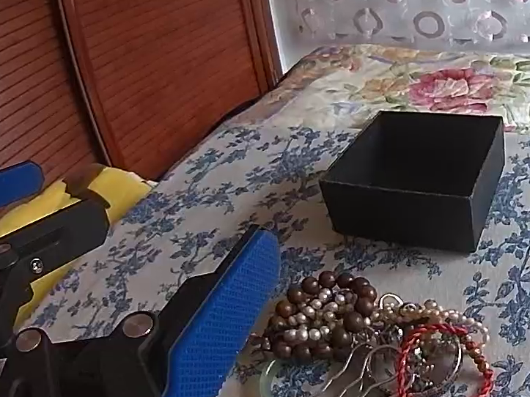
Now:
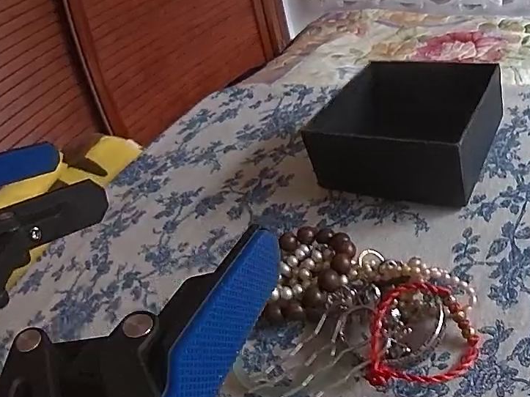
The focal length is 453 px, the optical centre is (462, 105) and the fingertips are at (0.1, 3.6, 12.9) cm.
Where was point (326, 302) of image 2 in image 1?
[352, 342]
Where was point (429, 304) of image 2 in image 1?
[447, 342]
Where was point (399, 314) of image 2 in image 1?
[420, 352]
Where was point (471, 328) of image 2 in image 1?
[486, 363]
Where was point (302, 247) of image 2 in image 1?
[324, 291]
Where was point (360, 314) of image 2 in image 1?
[383, 352]
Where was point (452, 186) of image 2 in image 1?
[462, 234]
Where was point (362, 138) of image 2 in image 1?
[378, 190]
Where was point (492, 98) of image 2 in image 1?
[496, 150]
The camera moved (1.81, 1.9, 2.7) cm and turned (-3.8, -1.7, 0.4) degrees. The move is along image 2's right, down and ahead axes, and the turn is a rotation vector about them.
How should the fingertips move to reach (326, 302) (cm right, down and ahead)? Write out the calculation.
Match in image 1: (352, 342)
Lens distortion: large, but it has little effect on this depth
With the camera's turn undone = (352, 342) rotated by (3.8, 1.7, -0.4) degrees = (371, 304)
Disparity in x = 371 - 326 = 45 px
Pixels from centre = 371 - 462 = -91 px
Depth = (focal length * move right - pixels from centre * move ahead) / disparity = (453 * 1.81 - (-91) * 2.7) / 45 = (819.93 - (-245.7)) / 45 = 1065.63 / 45 = 23.7 cm
Right of the camera: about -7.9 cm
Down from the camera: about 11.5 cm
Offset = (right, down, depth) - fingertips = (-7.9, 11.5, 23.7) - (0.1, 3.6, 12.9) = (-8.0, 7.9, 10.8) cm
Between the fingers? no
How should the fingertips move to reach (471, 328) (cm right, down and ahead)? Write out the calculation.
Match in image 1: (486, 363)
Lens distortion: too large to triangulate
Estimated depth: about 22.5 cm
Right of the camera: about 0.5 cm
Down from the camera: about 12.1 cm
Offset = (right, down, depth) - fingertips = (0.5, 12.1, 22.5) - (0.1, 3.6, 12.9) = (0.4, 8.5, 9.6) cm
Between the fingers? no
